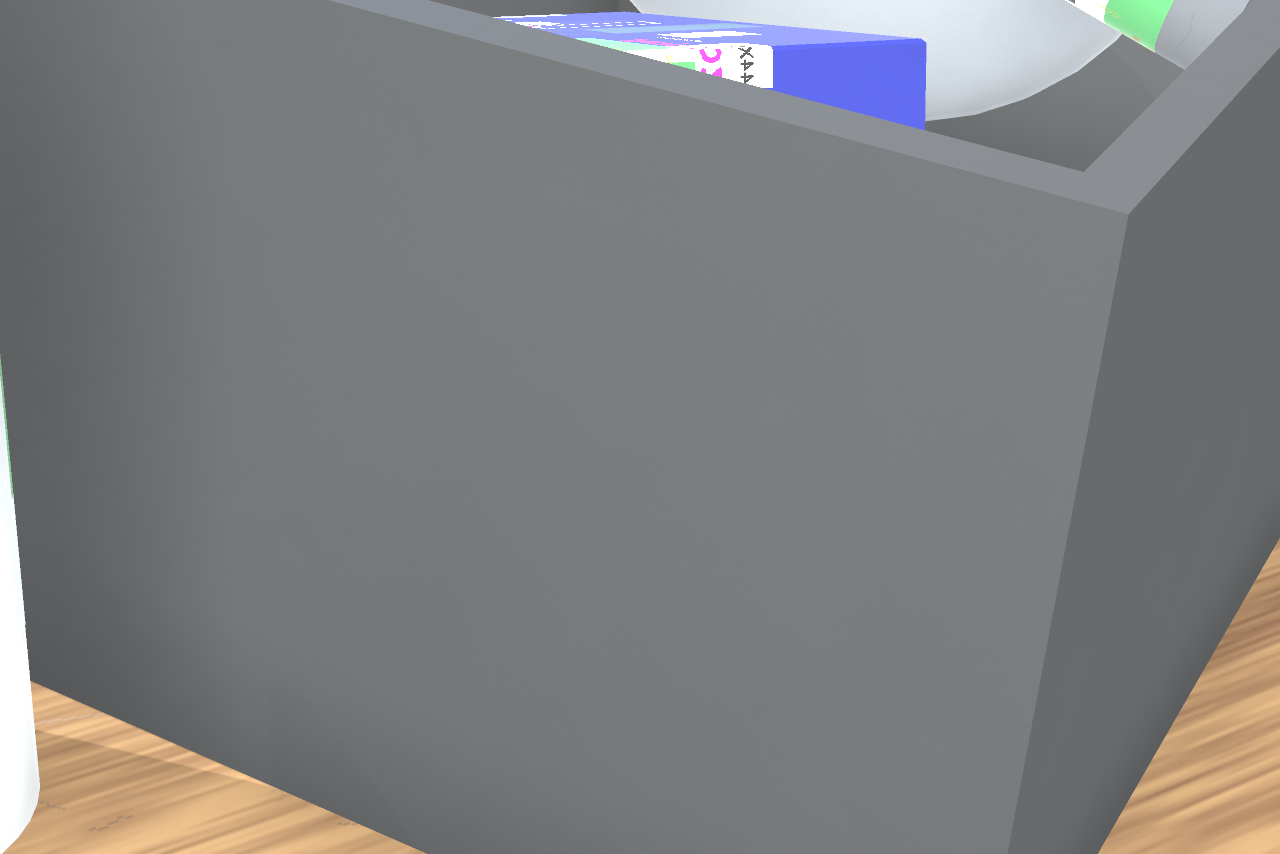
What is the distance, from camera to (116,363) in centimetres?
42.6

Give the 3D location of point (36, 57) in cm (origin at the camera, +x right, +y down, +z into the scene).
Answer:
(-10.7, -6.6, 40.2)

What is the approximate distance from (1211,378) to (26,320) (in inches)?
8.76

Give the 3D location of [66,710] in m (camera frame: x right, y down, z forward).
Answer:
(-0.120, 0.059, 0.475)

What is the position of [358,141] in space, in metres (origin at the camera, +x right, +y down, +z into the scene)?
(-0.047, -0.047, 0.375)

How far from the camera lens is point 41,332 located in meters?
0.433

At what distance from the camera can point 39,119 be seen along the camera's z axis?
0.409 m

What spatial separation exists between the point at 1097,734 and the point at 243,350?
0.559 ft

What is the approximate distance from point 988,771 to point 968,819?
0.036ft

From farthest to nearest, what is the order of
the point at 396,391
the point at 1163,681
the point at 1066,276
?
the point at 1163,681 > the point at 396,391 > the point at 1066,276

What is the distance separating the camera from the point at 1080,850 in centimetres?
43.5

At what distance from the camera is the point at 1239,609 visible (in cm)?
53.4

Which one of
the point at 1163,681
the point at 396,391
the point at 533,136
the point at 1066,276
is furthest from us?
the point at 1163,681

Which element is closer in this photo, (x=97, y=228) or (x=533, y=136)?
(x=533, y=136)

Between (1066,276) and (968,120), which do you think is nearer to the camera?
(1066,276)

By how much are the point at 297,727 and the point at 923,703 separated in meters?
0.139

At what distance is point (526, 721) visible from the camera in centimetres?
41.4

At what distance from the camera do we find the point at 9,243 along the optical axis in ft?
1.400

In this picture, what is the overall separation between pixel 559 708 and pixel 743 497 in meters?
0.065

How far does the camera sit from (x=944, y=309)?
33.4cm

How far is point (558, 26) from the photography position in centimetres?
48.9

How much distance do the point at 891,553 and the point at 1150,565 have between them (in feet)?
0.247

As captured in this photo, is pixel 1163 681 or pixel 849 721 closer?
pixel 849 721
